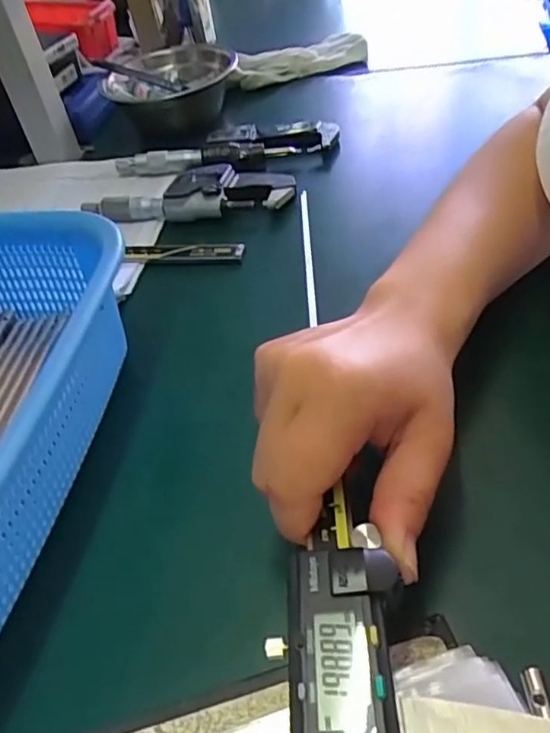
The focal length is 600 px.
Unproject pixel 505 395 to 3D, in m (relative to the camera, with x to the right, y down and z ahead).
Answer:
(0.111, 0.014, 0.290)

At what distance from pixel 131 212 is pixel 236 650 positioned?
1.056 ft

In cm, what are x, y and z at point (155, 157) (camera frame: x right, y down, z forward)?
(-9.5, -16.6, 48.2)

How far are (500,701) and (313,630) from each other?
0.064 meters

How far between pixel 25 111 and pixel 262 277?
0.251 m

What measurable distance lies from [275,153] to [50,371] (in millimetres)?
309

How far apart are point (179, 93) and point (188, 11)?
20.7 centimetres

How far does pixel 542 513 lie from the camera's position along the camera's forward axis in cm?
25.5

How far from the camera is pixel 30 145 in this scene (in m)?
0.510

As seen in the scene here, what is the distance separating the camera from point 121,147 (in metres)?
0.510

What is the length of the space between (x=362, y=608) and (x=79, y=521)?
161 millimetres

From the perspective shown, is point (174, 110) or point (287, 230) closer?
point (287, 230)

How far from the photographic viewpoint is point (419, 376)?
0.225 metres

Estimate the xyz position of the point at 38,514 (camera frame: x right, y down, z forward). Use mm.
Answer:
(-100, 62, 253)

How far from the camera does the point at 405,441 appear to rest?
0.219 metres

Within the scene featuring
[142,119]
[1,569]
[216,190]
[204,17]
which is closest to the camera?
[1,569]

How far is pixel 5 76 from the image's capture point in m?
0.466

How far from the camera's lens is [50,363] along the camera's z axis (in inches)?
9.60

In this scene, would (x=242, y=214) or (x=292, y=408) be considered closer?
(x=292, y=408)

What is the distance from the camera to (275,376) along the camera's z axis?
0.739 ft

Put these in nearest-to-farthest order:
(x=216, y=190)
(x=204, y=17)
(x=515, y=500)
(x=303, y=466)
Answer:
1. (x=303, y=466)
2. (x=515, y=500)
3. (x=216, y=190)
4. (x=204, y=17)

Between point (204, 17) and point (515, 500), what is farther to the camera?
point (204, 17)

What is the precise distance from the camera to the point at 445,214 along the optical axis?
0.313 m
